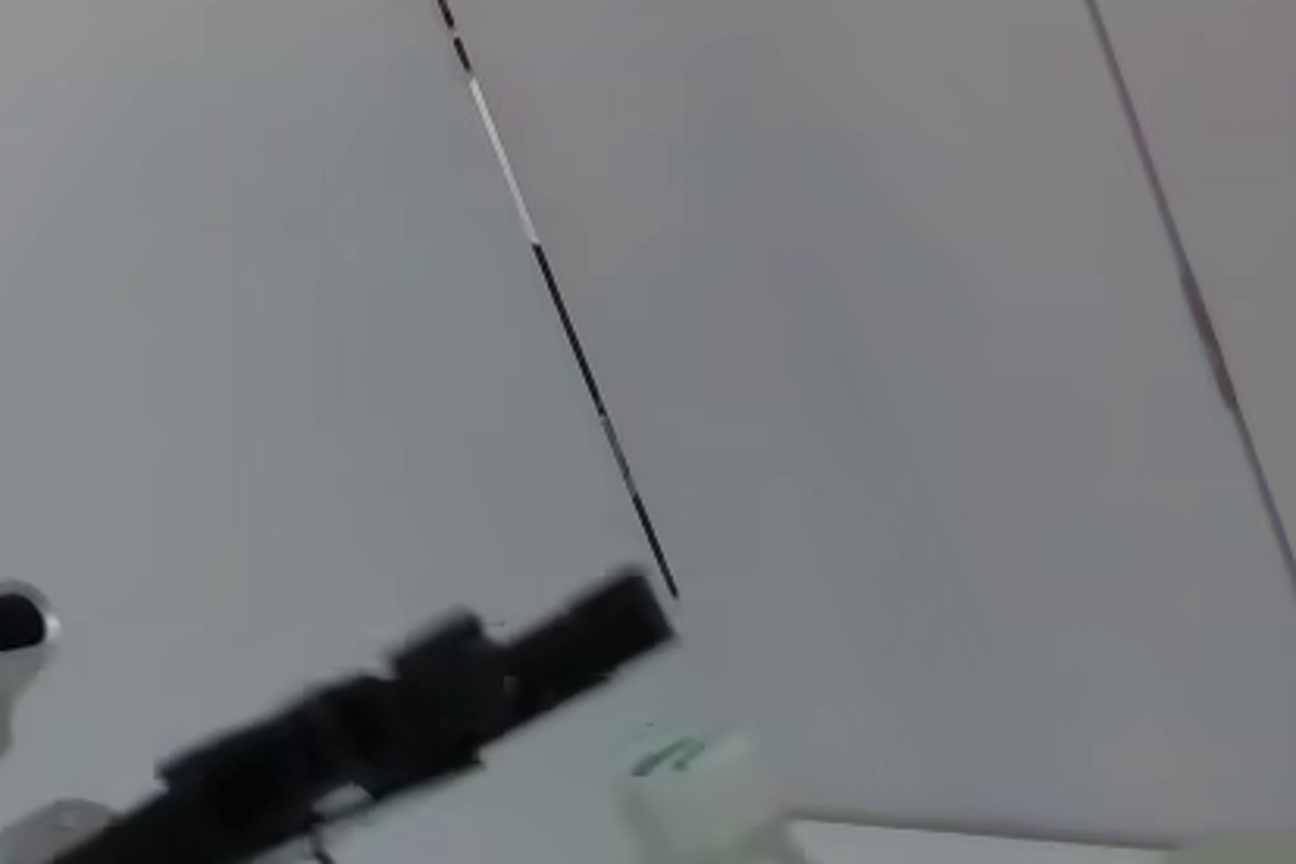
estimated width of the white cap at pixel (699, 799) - 0.03 m
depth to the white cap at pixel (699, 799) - 0.38 m
